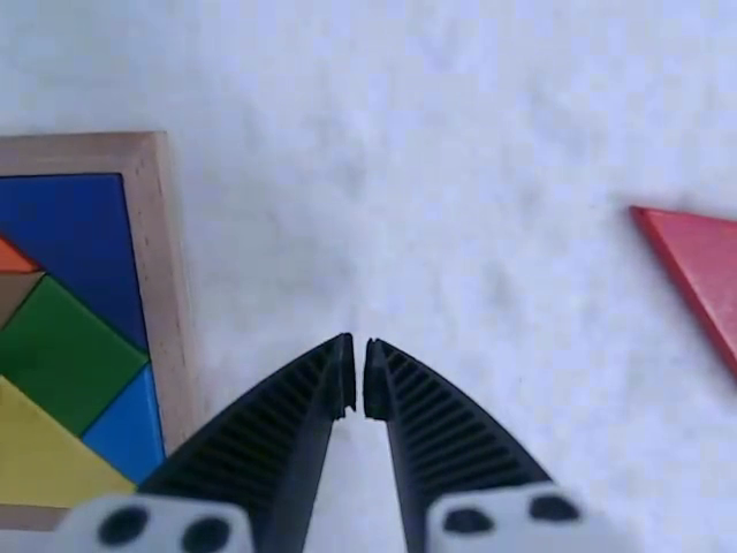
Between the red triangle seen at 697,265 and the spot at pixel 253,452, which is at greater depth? the red triangle seen at 697,265
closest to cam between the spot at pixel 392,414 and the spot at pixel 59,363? the spot at pixel 392,414
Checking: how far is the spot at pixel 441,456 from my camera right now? 90 mm
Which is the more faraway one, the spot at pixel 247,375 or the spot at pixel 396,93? the spot at pixel 247,375
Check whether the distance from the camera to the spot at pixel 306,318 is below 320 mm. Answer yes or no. yes
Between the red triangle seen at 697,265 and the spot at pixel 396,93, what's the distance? 86 mm
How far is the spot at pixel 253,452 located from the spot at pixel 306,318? 59 mm
